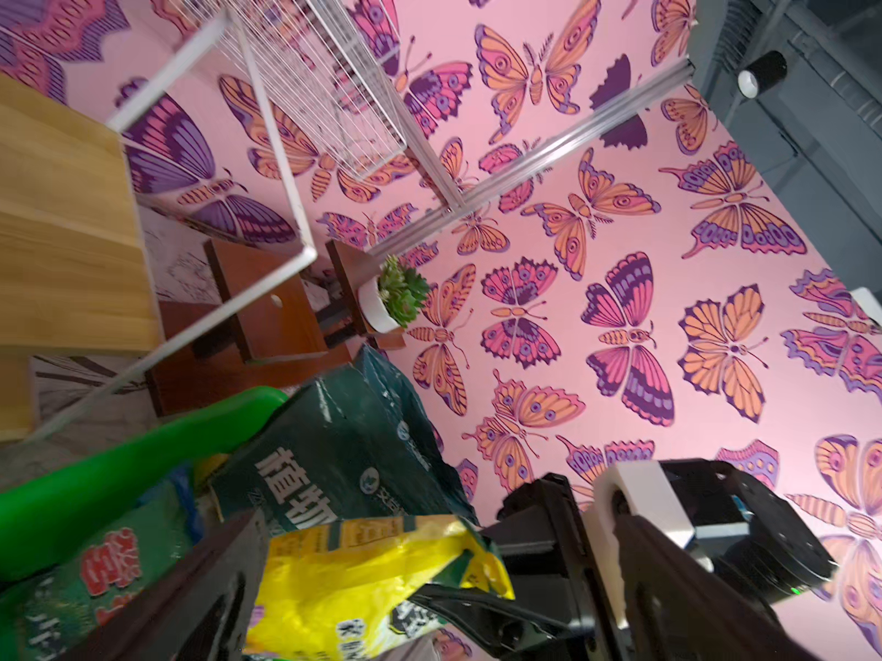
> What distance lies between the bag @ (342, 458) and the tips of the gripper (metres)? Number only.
0.210
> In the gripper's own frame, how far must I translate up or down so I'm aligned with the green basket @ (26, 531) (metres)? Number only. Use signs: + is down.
0.182
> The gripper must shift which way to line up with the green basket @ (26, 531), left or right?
left
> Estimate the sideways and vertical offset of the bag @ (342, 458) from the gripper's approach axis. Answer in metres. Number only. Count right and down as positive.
(-0.076, 0.127)
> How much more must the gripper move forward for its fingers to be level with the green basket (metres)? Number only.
0.131
